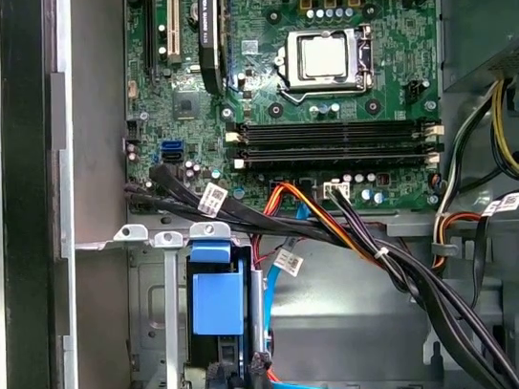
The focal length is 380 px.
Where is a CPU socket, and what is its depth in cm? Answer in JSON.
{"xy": [329, 61], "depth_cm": 28.9}
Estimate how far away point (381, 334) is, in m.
0.308
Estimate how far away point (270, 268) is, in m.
0.260
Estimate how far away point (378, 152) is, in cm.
28.3
